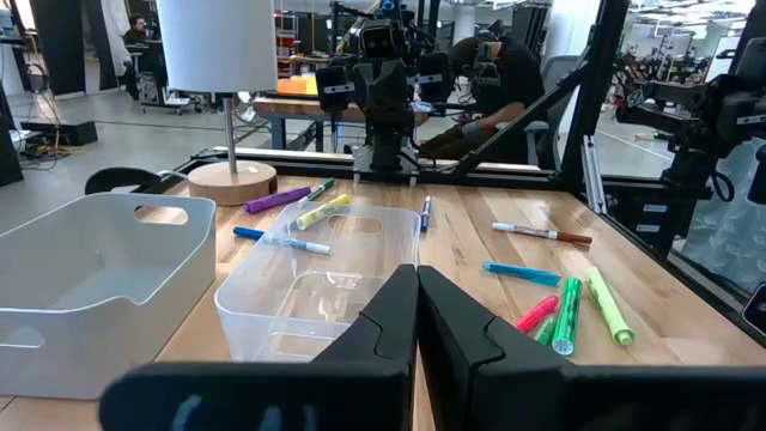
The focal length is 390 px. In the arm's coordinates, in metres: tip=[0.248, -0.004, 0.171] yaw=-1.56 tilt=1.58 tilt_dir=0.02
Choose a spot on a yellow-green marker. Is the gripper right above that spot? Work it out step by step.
Yellow-green marker: pixel (624, 335)
Going straight down, the gripper lands: below the image
Offset right in the image ~ 0.210 m
Offset up in the image ~ 0.196 m
Image right, in the arm's axes = (cos(yaw), sin(yaw)) = (cos(-1.56), sin(-1.56)) = (0.011, -1.000)
Image up, in the arm's axes = (-sin(yaw), cos(yaw)) = (1.000, 0.011)
Move = offset right * image right + offset up * image up = 0.210 * (0.011, -1.000) + 0.196 * (1.000, 0.011) = (0.198, -0.208) m
New position = tip + move = (0.248, -0.004) + (0.198, -0.208) = (0.446, -0.212) m
Length of the move = sqrt(0.198**2 + (-0.208)**2) = 0.287 m
Lined up (within 0.02 m)? 0.287 >= 0.02, so no
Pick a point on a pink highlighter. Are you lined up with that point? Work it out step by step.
Pink highlighter: pixel (543, 309)
Going straight down, the gripper lands: below the image
Offset right in the image ~ 0.153 m
Offset up in the image ~ 0.236 m
Image right, in the arm's axes = (cos(yaw), sin(yaw)) = (cos(-1.56), sin(-1.56)) = (0.011, -1.000)
Image up, in the arm's axes = (-sin(yaw), cos(yaw)) = (1.000, 0.011)
Move = offset right * image right + offset up * image up = 0.153 * (0.011, -1.000) + 0.236 * (1.000, 0.011) = (0.238, -0.150) m
New position = tip + move = (0.248, -0.004) + (0.238, -0.150) = (0.486, -0.154) m
Length of the move = sqrt(0.238**2 + (-0.150)**2) = 0.281 m
Lined up (within 0.02 m)? 0.281 >= 0.02, so no
